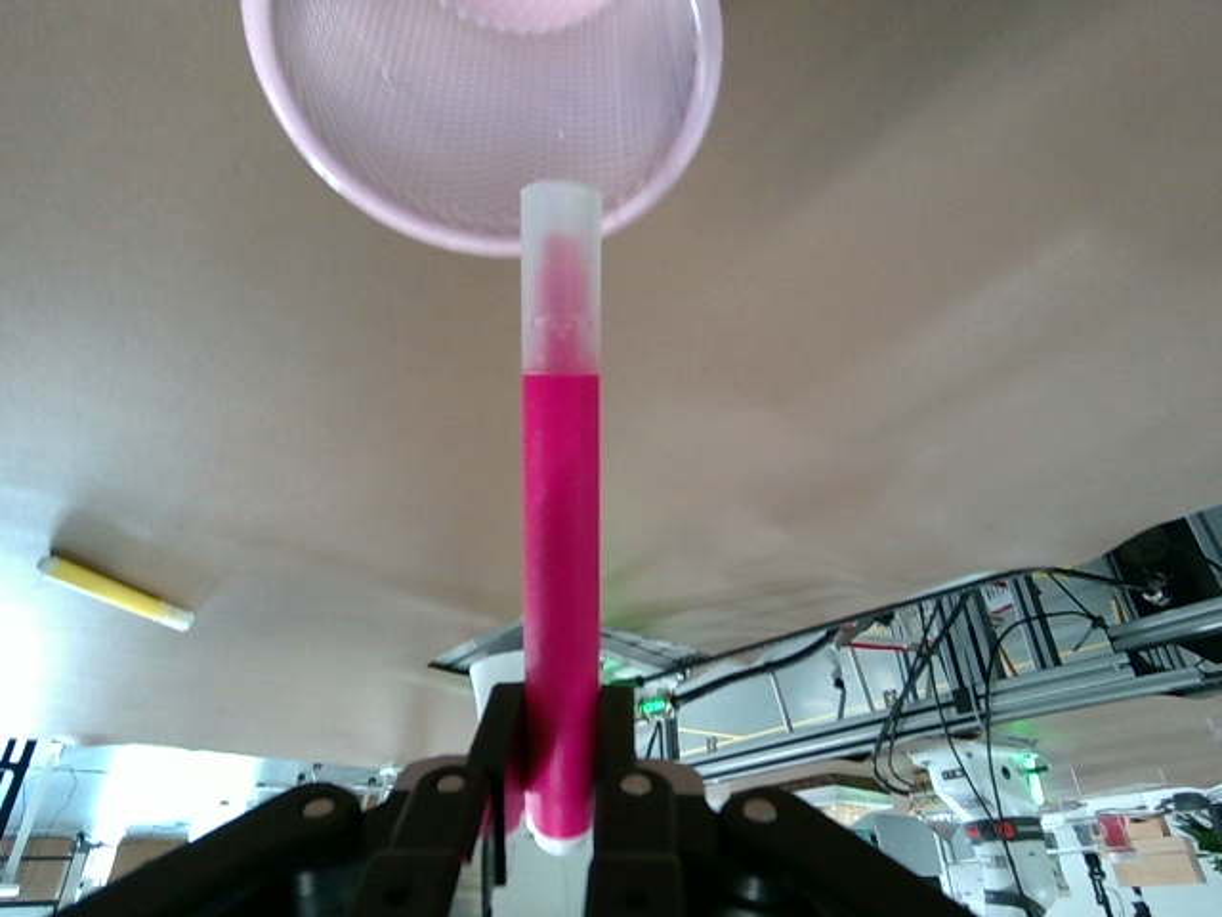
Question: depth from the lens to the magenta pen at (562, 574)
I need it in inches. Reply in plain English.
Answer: Relative to the camera, the magenta pen at (562, 574) sits at a depth of 5.5 in.

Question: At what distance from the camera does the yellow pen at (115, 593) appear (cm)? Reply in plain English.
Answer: Looking through the camera, the yellow pen at (115, 593) is about 55.6 cm away.

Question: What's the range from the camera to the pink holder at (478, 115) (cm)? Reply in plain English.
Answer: From the viewpoint of this photo, the pink holder at (478, 115) is 18.9 cm away.

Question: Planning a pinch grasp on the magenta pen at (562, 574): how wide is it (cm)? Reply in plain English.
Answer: The breadth of the magenta pen at (562, 574) is about 1.5 cm.

